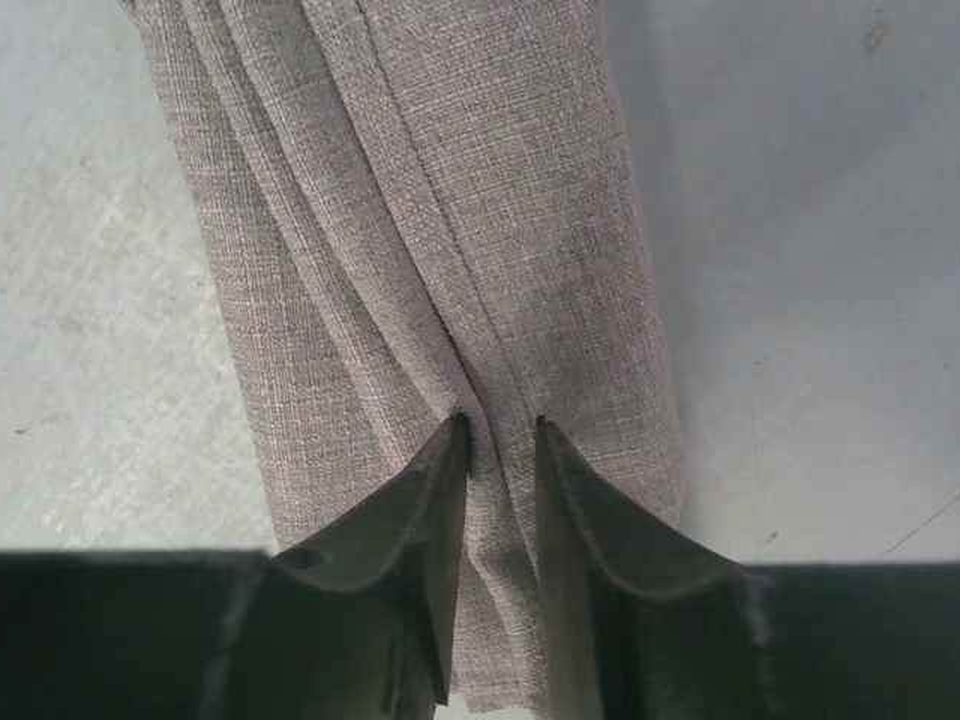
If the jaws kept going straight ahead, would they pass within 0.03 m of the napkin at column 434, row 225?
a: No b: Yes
a

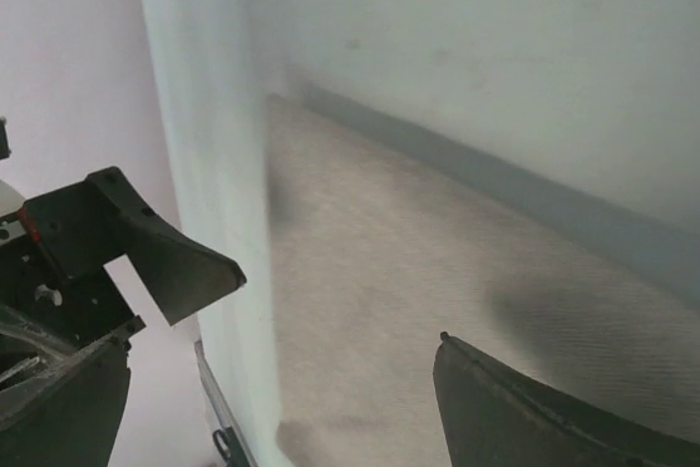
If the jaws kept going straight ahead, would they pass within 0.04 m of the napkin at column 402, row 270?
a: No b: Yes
a

